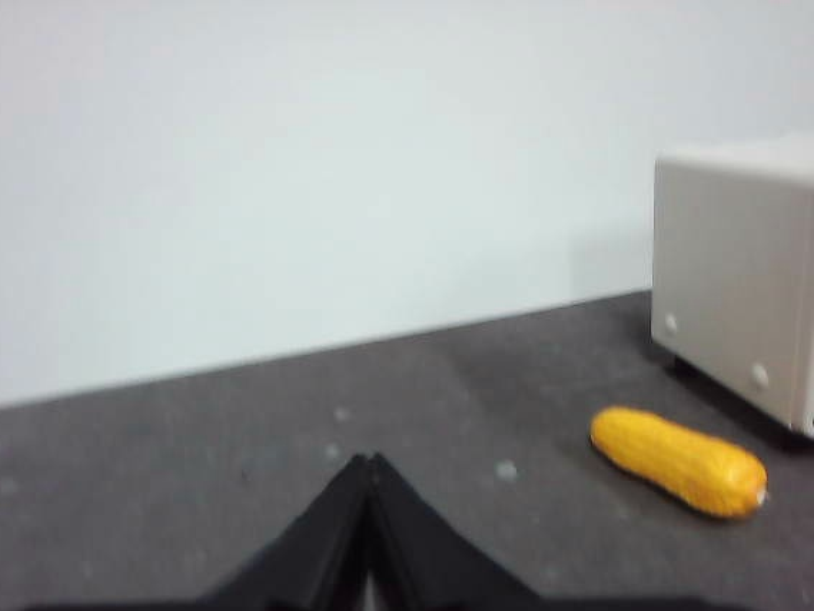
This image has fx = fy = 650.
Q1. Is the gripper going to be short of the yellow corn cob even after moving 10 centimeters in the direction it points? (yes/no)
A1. yes

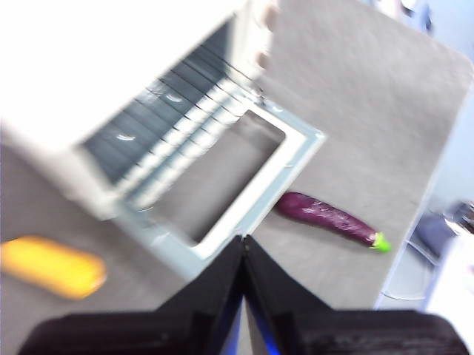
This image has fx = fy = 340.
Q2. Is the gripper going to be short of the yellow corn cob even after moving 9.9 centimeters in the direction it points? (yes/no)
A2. yes

